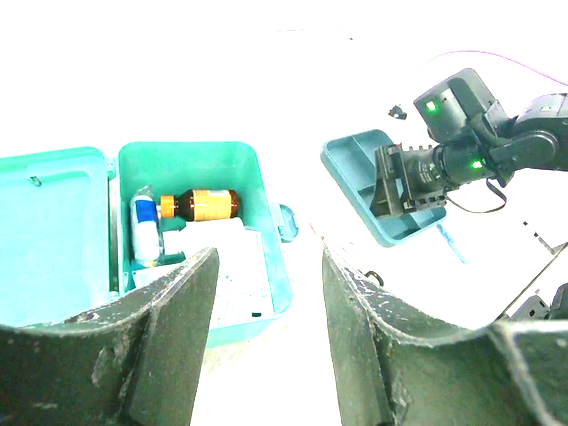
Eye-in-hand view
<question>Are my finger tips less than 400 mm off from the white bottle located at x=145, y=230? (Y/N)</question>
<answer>Y</answer>
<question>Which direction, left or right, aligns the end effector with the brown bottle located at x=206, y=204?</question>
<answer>left</answer>
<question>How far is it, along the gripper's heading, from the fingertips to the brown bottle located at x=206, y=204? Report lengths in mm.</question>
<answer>around 220 mm</answer>
